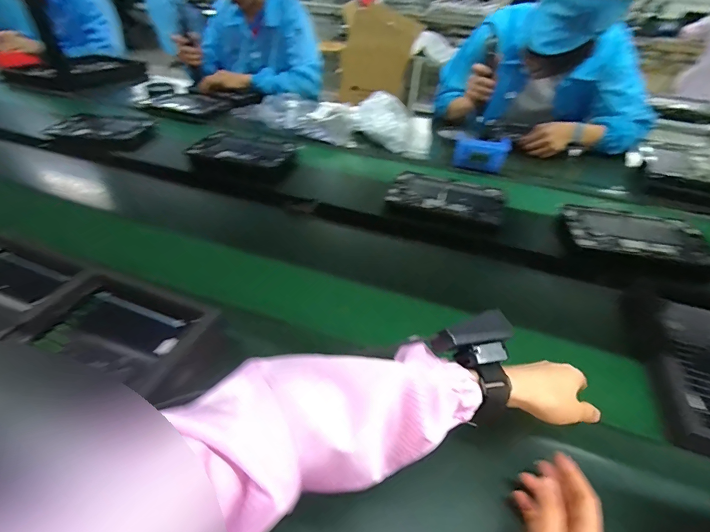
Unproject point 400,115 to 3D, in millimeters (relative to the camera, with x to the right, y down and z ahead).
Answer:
(135, -446, 1118)

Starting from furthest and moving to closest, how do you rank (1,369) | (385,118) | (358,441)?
(385,118) → (1,369) → (358,441)

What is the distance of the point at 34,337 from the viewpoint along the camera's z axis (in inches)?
17.91

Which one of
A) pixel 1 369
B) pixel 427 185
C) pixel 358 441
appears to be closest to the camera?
pixel 358 441

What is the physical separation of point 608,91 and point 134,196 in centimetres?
141.5

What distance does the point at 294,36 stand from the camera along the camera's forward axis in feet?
4.67

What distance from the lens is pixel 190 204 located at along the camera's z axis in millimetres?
1047

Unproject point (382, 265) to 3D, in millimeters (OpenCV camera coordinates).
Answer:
(68, -1, 931)

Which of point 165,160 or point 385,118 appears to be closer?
point 165,160

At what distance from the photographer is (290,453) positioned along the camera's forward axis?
0.24m

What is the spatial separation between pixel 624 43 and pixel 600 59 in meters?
0.07

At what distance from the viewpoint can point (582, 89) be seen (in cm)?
116.8

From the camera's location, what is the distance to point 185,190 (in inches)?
39.56

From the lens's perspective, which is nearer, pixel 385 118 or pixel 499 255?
pixel 499 255

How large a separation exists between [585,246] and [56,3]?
2.49 m

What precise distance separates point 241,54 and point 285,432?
1.67 metres

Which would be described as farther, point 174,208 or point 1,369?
point 174,208

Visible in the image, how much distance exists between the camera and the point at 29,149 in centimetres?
103.4

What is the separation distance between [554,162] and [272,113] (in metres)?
0.95

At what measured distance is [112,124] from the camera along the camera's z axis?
1.13 meters

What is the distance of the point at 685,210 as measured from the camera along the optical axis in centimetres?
94.1

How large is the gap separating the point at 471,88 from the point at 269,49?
0.85 metres

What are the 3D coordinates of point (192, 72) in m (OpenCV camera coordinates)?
(-0.658, -0.781, 1.503)
